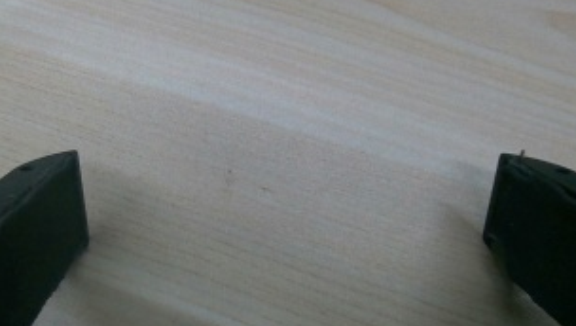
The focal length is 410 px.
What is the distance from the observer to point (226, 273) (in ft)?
0.309

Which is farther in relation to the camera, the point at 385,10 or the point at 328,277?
the point at 385,10

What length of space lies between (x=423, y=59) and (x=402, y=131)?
0.026 meters

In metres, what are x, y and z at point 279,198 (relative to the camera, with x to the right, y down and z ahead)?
(-0.002, 0.009, 0.103)

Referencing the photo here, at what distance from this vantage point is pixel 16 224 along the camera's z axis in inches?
2.26

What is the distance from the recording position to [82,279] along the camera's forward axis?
9.0 centimetres

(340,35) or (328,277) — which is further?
(340,35)

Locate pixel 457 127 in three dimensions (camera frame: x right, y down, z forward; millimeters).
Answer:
(45, -10, 115)

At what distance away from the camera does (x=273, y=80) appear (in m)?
0.116

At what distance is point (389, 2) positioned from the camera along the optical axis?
0.132 meters

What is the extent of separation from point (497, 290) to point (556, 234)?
3.0 centimetres

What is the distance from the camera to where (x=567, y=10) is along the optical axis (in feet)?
0.447

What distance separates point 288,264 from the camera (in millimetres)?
96

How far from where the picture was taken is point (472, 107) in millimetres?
118

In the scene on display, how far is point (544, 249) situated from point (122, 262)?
84 millimetres

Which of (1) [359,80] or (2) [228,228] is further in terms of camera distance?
(1) [359,80]

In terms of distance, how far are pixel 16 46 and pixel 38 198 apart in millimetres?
77

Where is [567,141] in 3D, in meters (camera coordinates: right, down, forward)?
(0.074, -0.006, 0.116)

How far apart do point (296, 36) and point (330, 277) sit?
0.229 feet

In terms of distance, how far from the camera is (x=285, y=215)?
10.1 centimetres

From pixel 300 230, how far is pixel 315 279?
0.038ft
